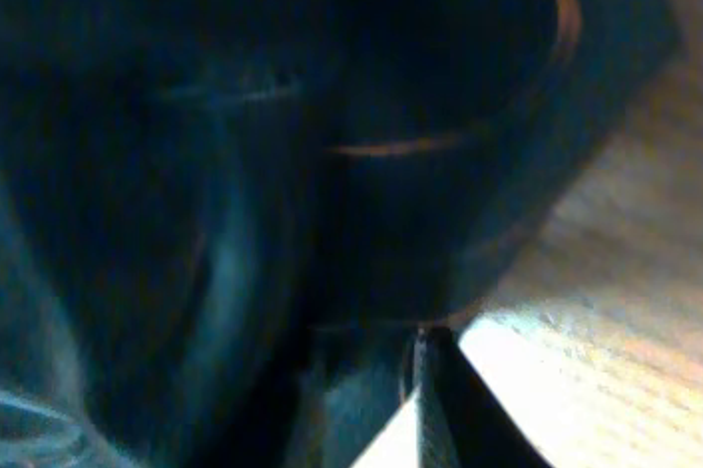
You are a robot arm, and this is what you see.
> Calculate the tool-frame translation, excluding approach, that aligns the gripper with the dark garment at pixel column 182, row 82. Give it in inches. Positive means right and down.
[-0.9, -1.7]
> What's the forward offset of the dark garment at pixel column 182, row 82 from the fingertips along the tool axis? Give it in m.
0.007
